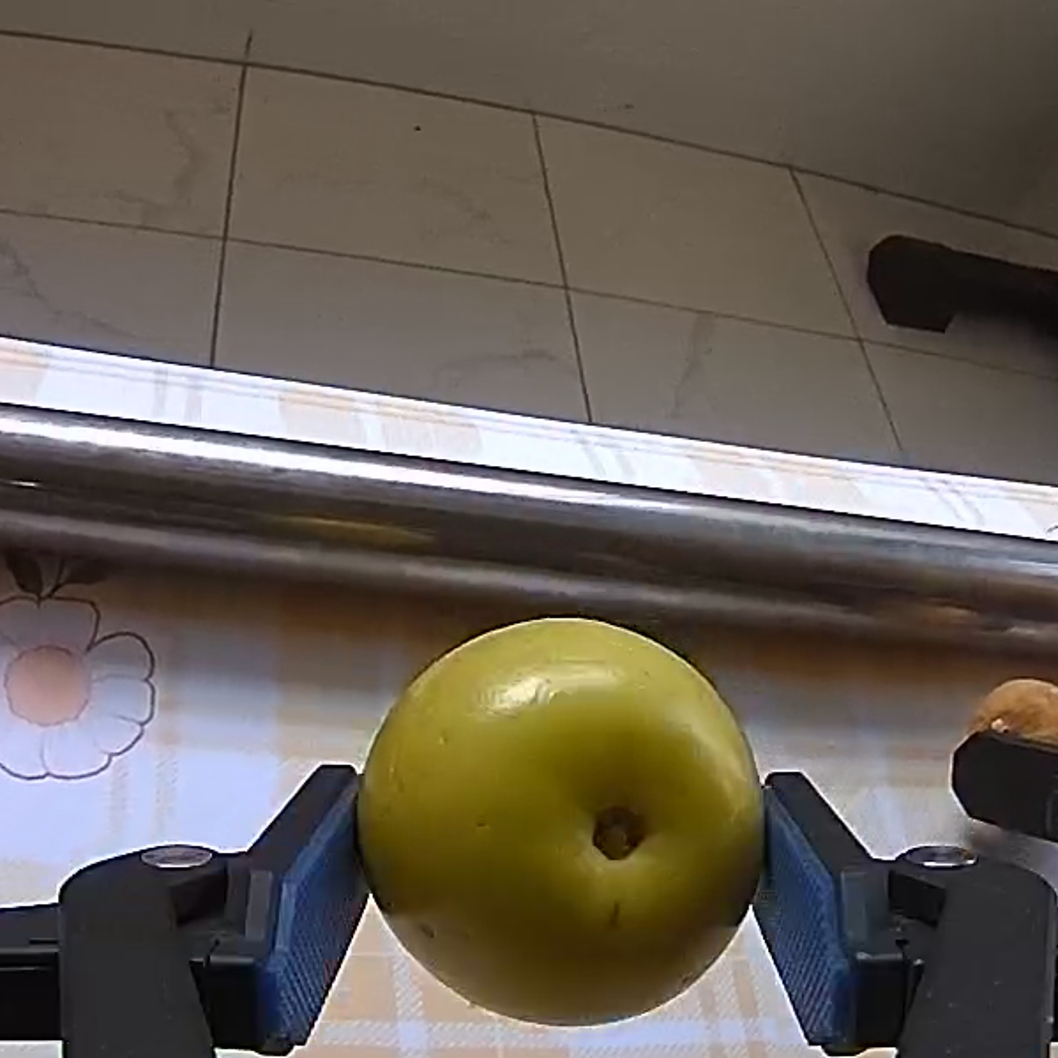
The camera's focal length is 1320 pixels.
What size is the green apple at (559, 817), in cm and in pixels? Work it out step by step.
Physical span ≈ 4.4 cm
Endpoints: (559, 619), (559, 1025)
Span in pixels = 1025 - 619 = 406 px
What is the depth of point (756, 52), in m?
1.294
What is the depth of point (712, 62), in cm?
130.2
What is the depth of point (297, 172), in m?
1.151
